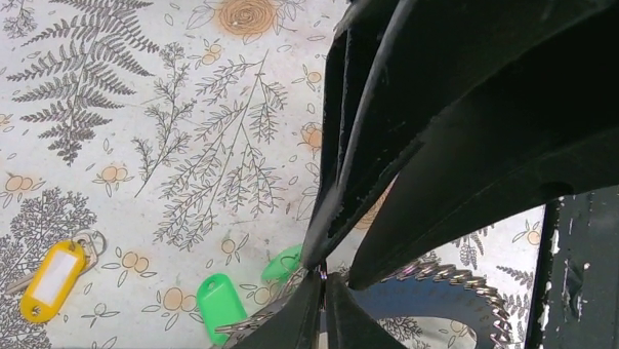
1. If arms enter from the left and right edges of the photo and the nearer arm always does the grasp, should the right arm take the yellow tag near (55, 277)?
no
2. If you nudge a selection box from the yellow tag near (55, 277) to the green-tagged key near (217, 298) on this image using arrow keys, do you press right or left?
right
